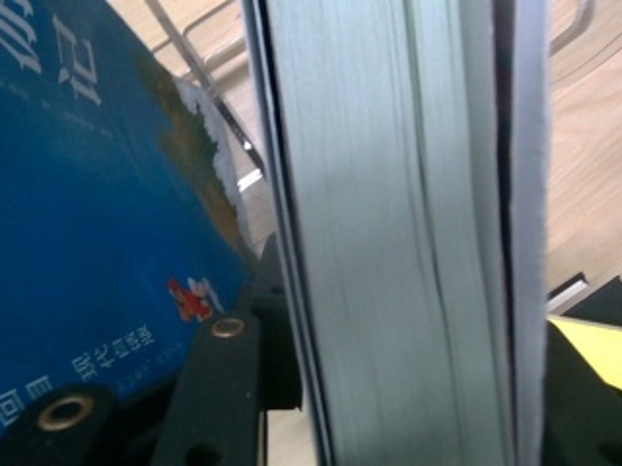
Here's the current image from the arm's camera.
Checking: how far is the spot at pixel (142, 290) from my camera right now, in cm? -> 12.5 centimetres
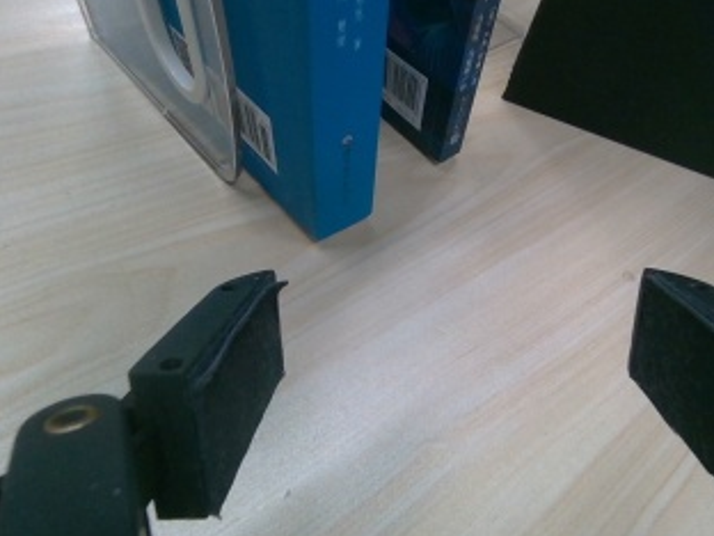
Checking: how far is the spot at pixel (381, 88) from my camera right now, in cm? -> 15.5 centimetres
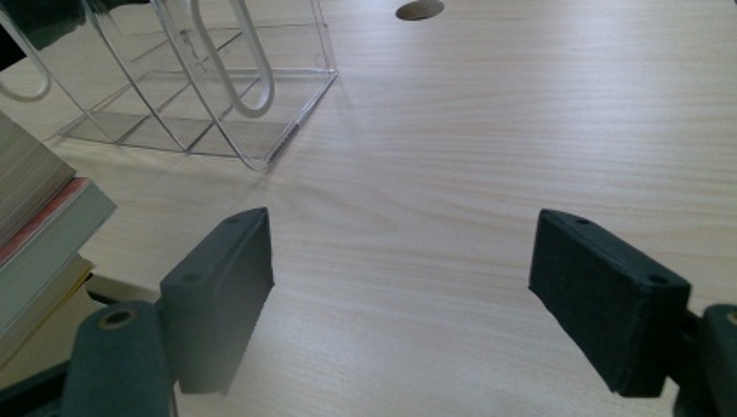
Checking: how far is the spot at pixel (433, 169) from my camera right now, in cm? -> 22.9 centimetres
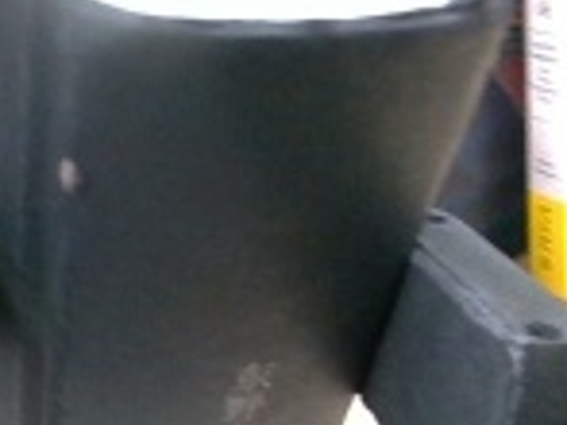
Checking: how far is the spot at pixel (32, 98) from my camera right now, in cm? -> 8.2 centimetres
